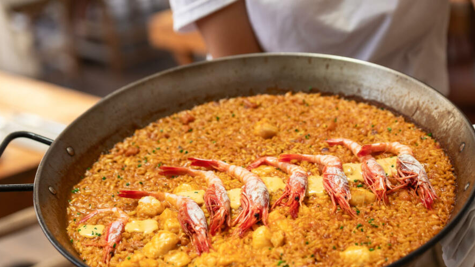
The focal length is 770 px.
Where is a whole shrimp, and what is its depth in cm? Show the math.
Pixel: (184, 214)
Edges: (121, 189), (209, 236)
Span in pixels = sqrt((209 - 121)^2 + (236 - 189)^2) = 100 px
Physical span: about 10.3 cm
Distance from the camera = focal length * physical span / span in pixels = 770 * 10.3 / 100 = 79.3 cm
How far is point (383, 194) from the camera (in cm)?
82.3
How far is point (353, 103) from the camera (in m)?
0.981
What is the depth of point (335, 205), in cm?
81.5
